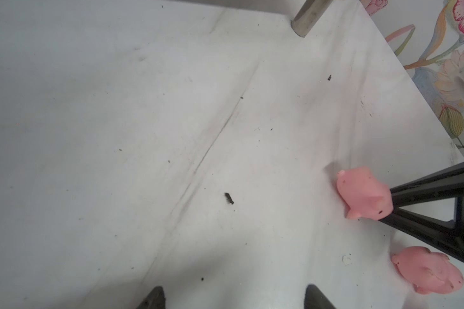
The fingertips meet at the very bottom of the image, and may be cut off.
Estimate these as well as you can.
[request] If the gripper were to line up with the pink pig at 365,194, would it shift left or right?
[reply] Right for the pink pig at 365,194.
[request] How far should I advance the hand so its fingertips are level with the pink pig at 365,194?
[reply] I'd say 86mm.
